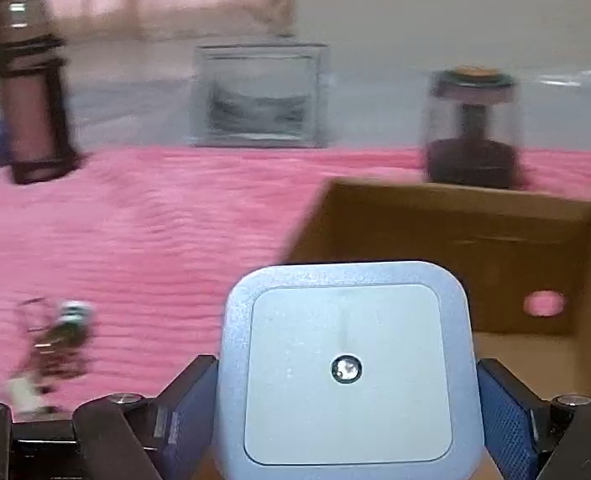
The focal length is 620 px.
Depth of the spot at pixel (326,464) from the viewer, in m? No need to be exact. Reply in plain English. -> Along the camera's viewing axis, the spot at pixel (326,464) is 0.13 m out.
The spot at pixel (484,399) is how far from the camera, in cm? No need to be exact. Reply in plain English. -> The spot at pixel (484,399) sits 13 cm from the camera.
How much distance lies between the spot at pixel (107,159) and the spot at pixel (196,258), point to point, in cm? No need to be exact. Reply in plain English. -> The 3D distance between the spot at pixel (107,159) and the spot at pixel (196,258) comes to 39 cm.
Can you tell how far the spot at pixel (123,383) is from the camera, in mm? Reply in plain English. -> The distance from the camera to the spot at pixel (123,383) is 495 mm.
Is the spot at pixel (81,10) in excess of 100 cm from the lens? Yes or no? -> Yes.
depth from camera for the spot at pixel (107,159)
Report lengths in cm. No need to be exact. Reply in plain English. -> The camera is separated from the spot at pixel (107,159) by 96 cm.
